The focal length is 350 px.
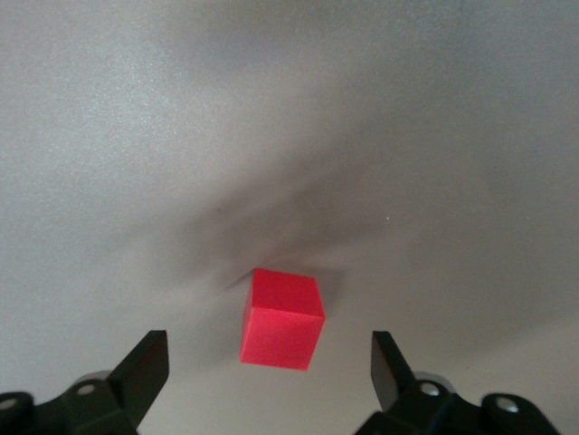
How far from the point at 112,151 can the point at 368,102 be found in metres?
0.119

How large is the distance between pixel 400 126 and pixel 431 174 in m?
0.030

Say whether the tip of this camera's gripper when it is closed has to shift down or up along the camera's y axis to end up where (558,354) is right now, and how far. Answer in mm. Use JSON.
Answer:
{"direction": "down", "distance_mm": 25}

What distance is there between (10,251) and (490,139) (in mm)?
245

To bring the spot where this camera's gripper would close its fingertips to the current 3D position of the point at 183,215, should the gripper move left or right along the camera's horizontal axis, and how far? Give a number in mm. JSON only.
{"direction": "left", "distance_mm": 44}

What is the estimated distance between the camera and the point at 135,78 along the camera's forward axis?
0.149 m

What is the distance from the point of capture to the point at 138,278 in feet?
0.616

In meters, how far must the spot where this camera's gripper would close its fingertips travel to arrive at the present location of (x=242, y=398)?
0.084

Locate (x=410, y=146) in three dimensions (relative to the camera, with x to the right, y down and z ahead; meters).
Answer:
(0.056, -0.036, 0.167)

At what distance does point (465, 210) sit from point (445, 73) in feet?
0.229

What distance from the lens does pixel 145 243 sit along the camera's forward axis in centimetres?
18.0

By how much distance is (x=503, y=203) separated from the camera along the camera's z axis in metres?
0.182

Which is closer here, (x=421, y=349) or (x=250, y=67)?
(x=250, y=67)

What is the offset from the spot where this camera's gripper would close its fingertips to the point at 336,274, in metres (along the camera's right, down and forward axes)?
(0.035, -0.033, 0.030)

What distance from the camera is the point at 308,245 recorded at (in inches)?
7.33

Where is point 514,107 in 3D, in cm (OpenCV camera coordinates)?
(10.4, -5.3, 16.2)

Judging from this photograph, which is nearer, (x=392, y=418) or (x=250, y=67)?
(x=392, y=418)

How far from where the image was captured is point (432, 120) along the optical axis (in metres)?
0.163

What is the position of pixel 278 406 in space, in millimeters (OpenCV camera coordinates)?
(-9, 123, 231)

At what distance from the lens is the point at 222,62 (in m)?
0.148

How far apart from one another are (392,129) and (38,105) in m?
0.157

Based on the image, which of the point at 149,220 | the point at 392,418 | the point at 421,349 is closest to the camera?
the point at 392,418

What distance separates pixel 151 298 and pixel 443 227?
0.163 m

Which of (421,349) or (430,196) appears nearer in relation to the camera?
(430,196)

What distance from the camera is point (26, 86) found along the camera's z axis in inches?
5.78

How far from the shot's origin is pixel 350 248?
188mm

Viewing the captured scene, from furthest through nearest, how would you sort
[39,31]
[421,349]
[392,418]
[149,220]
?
[421,349] → [149,220] → [39,31] → [392,418]
